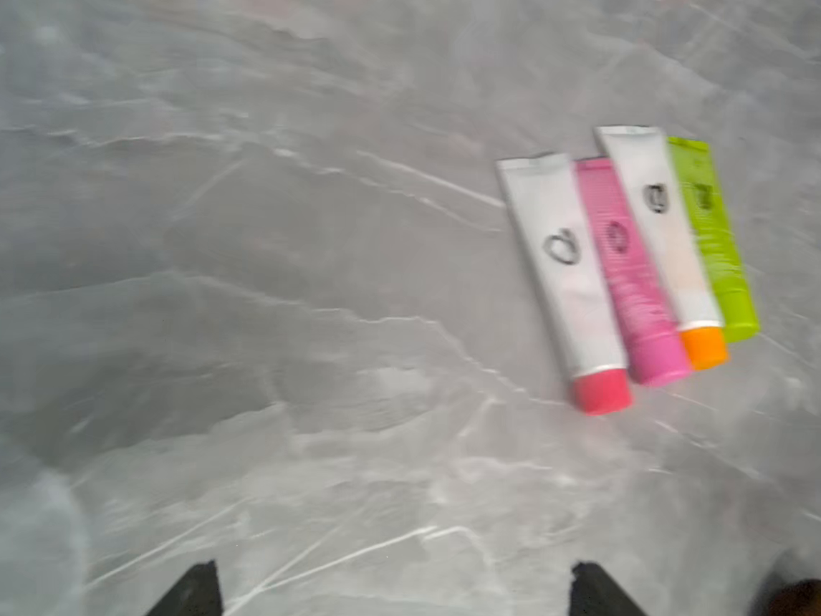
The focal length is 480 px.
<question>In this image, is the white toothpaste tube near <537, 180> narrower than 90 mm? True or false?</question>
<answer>true</answer>
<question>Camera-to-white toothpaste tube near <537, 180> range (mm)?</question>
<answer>315 mm</answer>
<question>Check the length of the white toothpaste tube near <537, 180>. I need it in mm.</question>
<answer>161 mm</answer>
